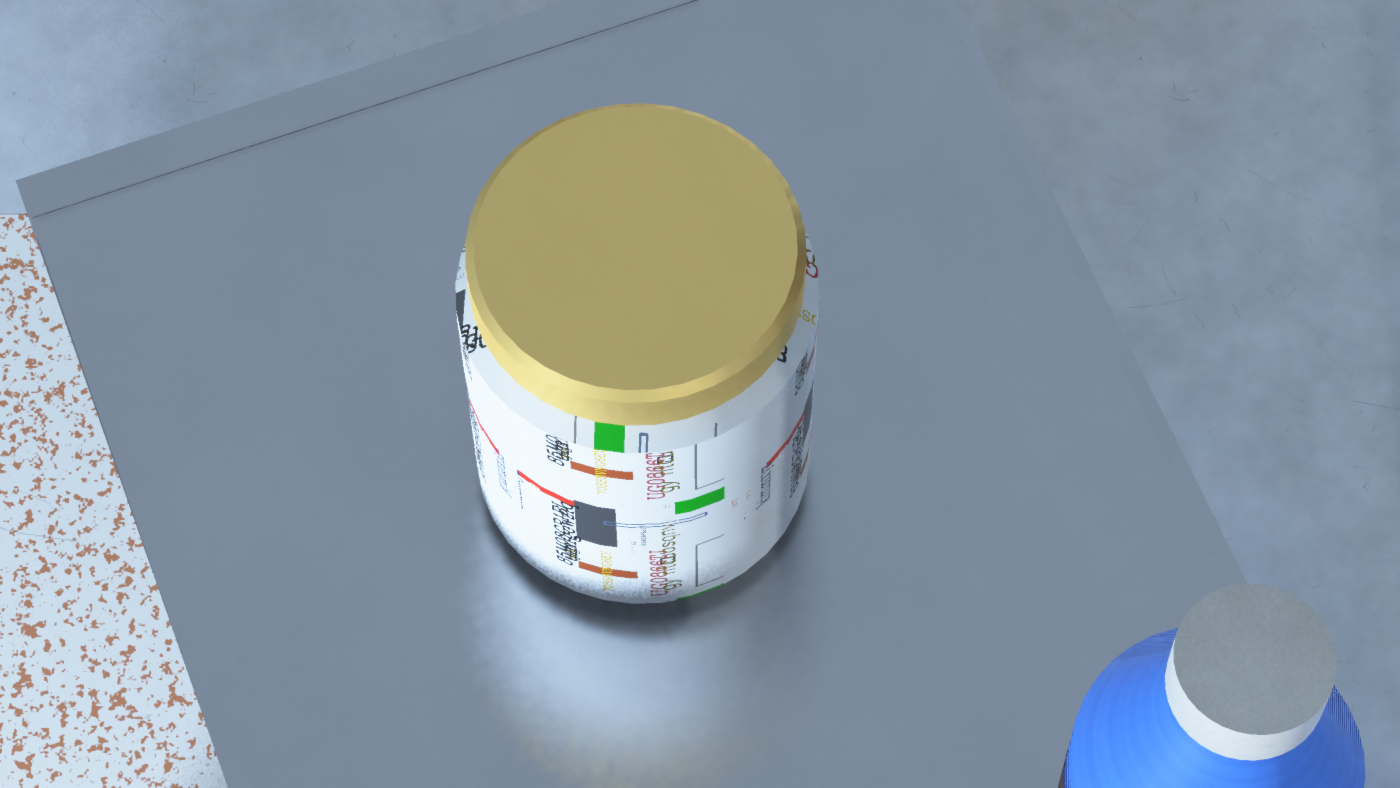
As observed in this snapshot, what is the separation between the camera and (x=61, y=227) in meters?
0.89

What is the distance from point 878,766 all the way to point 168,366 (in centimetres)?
20.2

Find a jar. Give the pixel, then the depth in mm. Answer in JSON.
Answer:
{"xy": [639, 351], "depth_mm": 749}

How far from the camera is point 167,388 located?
86.7 cm

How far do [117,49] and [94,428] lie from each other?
111.7 centimetres

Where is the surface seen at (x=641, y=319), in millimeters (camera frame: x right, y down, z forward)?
(-12, -16, 753)

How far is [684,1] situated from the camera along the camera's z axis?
91.6 centimetres

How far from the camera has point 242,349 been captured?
0.87 meters

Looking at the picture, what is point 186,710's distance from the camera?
5.145 feet

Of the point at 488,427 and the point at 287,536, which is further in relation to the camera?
the point at 287,536

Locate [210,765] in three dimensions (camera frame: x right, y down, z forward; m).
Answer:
(-0.216, 0.164, 1.557)

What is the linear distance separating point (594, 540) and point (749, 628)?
0.05 metres

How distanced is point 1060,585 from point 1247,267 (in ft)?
5.92

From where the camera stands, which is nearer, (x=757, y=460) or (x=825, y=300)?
(x=757, y=460)

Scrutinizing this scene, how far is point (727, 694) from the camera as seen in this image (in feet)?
2.72

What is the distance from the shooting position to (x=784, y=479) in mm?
814

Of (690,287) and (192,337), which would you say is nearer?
(690,287)

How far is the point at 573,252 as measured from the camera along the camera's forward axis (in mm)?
760
